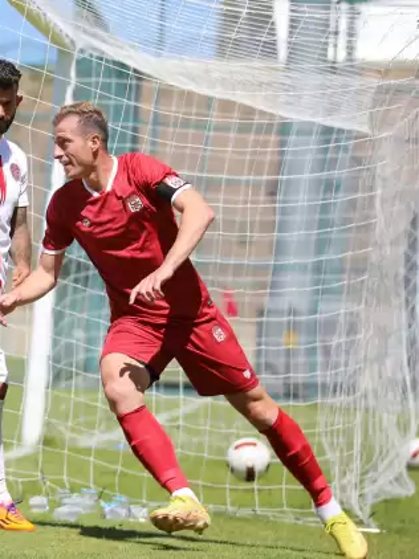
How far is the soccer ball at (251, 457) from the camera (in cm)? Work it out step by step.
Opposite edges: (226, 459), (271, 459)
Real span: about 24.7 cm
Apparent span = 271 - 226 = 45 px
Focal length: about 2870 px
Distance from the camera = focal length * real span / apparent span = 2870 * 24.7 / 45 = 1575.3 cm
